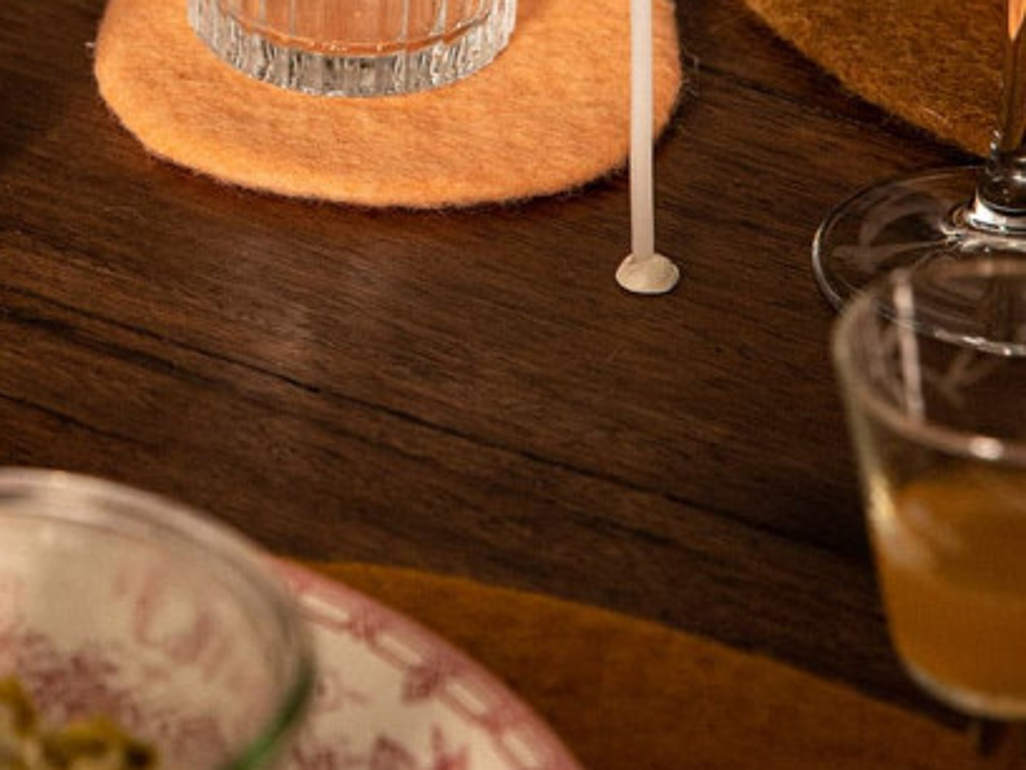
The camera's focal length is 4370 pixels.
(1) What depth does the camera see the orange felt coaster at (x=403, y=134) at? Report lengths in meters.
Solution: 0.88
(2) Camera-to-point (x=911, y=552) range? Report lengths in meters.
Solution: 0.68
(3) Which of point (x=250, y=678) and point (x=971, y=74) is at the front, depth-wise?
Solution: point (x=250, y=678)
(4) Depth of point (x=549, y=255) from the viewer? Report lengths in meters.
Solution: 0.85
